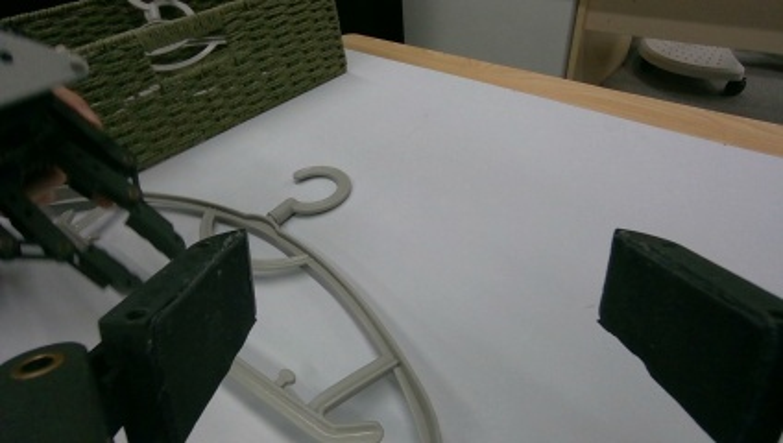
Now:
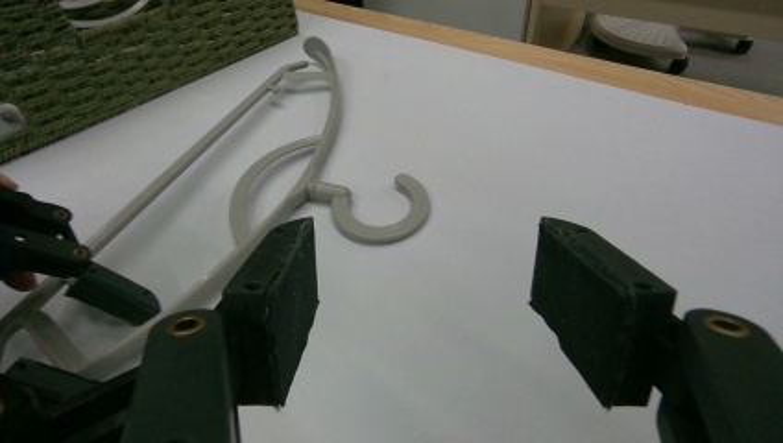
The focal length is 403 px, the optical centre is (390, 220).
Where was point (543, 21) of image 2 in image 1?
[587, 45]
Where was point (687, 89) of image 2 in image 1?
[730, 126]
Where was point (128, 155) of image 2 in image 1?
[196, 186]
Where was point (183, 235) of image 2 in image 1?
hidden
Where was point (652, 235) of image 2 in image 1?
hidden
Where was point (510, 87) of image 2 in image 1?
[545, 125]
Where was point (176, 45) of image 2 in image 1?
[239, 86]
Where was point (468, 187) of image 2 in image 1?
[501, 223]
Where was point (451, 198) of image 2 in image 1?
[484, 234]
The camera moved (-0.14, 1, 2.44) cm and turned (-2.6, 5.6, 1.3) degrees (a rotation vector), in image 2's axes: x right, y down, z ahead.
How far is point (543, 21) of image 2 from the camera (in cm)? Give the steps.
Match in image 1: (587, 45)
Lens distortion: small
Without the rotation = (587, 45) rotated by (2.6, -5.6, -1.3) degrees = (540, 27)
Disparity in y = 27 - 21 = 6 px, too small to triangulate
Depth by eye ≈ 142.2 cm
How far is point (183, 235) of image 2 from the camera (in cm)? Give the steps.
Match in image 1: hidden, so can't triangulate
Depth by eye ≈ 26.5 cm
